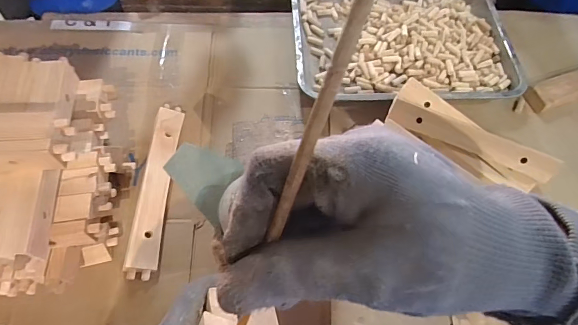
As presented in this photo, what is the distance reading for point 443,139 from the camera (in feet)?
1.903

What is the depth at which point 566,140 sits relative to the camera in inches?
26.62

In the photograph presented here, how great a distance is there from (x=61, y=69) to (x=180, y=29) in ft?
0.934

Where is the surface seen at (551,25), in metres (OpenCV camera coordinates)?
(0.545, -0.284, 0.784)

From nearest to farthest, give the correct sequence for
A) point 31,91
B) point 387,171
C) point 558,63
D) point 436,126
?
point 387,171, point 31,91, point 436,126, point 558,63

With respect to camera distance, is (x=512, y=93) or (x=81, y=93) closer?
(x=81, y=93)

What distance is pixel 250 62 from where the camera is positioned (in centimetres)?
69.0

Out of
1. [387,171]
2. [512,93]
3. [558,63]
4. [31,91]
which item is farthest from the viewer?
[558,63]

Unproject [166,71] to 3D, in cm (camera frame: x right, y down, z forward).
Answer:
(-21.5, -16.2, 67.3)

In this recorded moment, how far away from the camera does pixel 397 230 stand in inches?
5.03

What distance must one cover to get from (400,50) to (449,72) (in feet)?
0.310

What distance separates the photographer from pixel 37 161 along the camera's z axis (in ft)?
1.400

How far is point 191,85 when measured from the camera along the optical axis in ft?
2.185

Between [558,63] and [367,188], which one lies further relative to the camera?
[558,63]

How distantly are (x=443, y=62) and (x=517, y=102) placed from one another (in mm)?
156

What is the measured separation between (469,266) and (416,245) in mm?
19

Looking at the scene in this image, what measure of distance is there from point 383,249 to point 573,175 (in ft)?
2.250

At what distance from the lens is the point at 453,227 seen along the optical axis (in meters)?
0.126

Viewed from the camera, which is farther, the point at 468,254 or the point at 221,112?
the point at 221,112

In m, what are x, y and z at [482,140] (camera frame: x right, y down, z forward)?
(0.289, -0.033, 0.566)

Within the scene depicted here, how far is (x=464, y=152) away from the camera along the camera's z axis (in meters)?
0.580

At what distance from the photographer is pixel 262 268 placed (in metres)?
0.139

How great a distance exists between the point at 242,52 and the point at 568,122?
0.603 meters
